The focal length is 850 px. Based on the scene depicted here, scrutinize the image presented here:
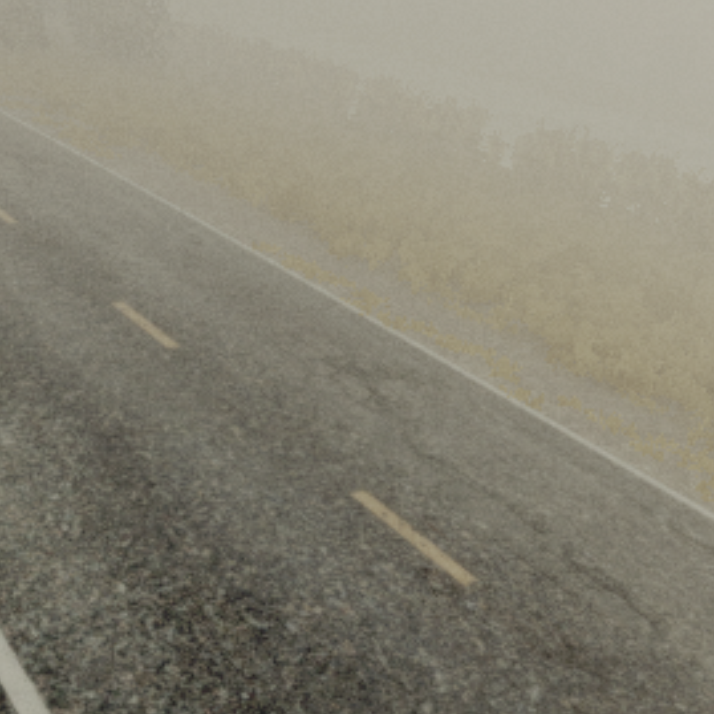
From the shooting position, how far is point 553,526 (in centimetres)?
839

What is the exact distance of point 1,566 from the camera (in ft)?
21.0

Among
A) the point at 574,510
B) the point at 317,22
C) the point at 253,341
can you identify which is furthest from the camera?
the point at 317,22

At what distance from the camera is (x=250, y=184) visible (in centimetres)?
1916

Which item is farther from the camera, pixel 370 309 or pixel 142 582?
pixel 370 309

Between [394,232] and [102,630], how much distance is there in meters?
13.3

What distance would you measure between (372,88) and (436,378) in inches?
913

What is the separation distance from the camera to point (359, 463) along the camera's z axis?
875 cm

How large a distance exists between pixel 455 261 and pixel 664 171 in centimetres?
978

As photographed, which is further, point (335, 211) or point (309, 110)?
point (309, 110)

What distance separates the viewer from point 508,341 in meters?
13.8

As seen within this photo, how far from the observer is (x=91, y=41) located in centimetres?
3479

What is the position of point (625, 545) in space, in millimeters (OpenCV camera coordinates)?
(2601, 1860, 8376)

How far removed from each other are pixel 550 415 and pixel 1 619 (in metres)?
7.55

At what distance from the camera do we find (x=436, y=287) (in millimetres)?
15458

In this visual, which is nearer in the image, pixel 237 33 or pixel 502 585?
pixel 502 585

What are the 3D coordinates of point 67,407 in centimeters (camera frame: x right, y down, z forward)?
(-303, 54, 867)

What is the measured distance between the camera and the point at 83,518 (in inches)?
279

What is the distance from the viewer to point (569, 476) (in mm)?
9513

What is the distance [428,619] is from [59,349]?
558cm

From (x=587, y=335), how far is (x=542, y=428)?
3381 mm

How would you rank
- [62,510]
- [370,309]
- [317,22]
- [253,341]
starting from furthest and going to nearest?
[317,22] → [370,309] → [253,341] → [62,510]
